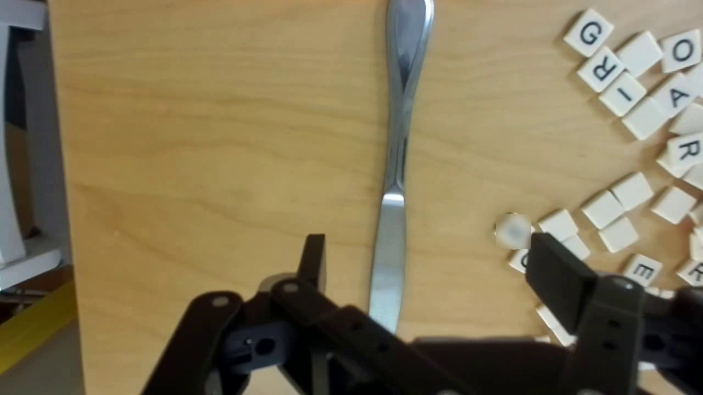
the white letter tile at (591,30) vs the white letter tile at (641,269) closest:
white letter tile at (591,30)
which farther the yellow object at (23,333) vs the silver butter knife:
yellow object
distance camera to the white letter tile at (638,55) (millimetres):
223
